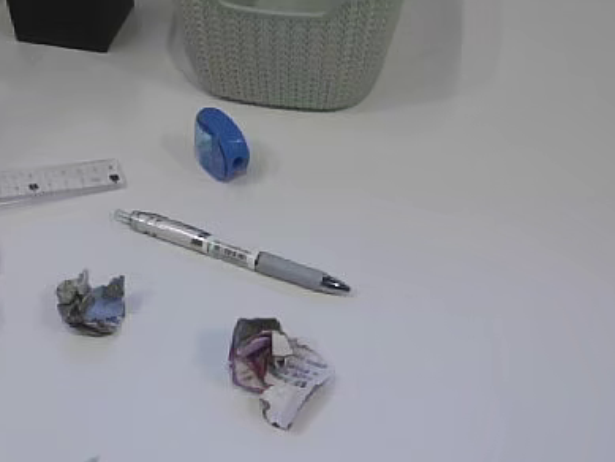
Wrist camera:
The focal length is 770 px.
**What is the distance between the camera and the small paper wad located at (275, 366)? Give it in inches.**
about 15.3 inches

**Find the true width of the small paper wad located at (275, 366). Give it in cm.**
about 3.4 centimeters

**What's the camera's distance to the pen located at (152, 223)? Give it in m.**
about 0.460 meters

